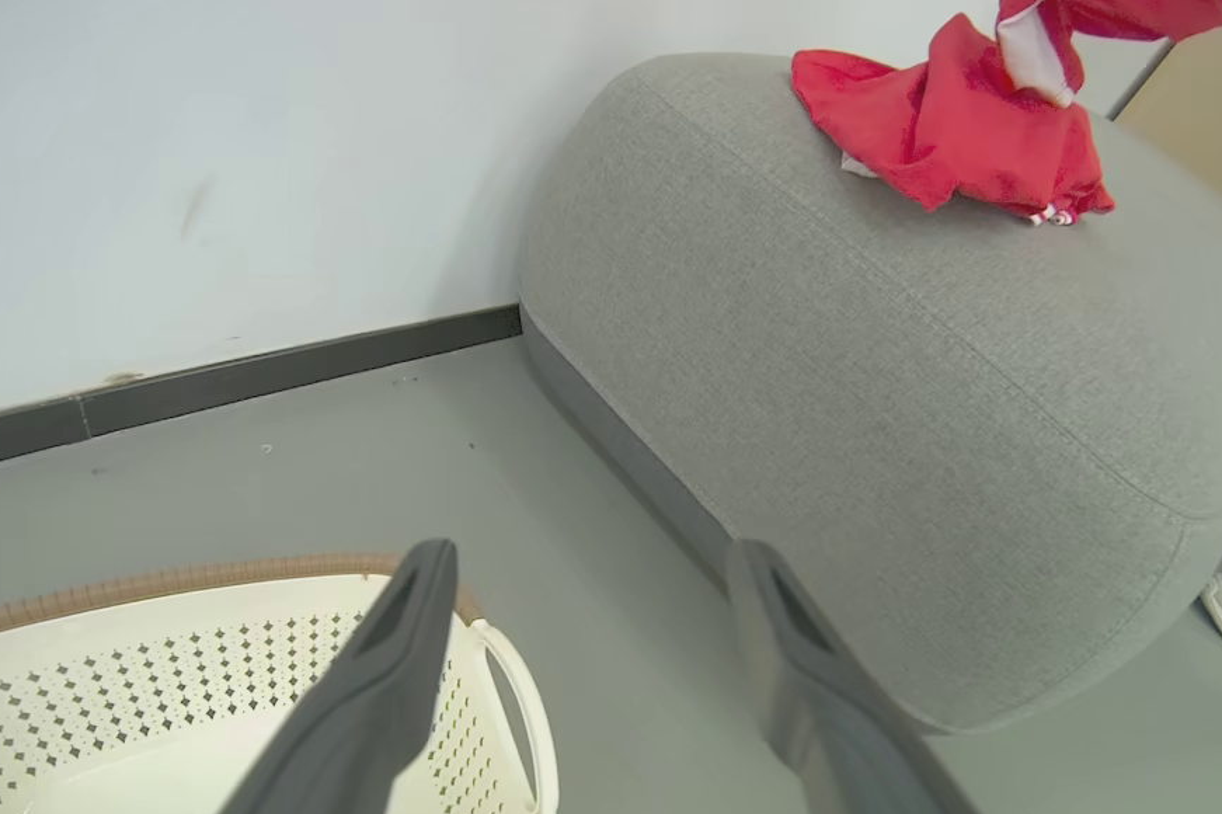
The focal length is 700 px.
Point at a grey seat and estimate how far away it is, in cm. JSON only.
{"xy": [947, 396], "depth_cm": 40.0}
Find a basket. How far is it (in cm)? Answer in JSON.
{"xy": [30, 754], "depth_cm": 35.8}
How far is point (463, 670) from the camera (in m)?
0.383
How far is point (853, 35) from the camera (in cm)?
74.1
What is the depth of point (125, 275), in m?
0.460
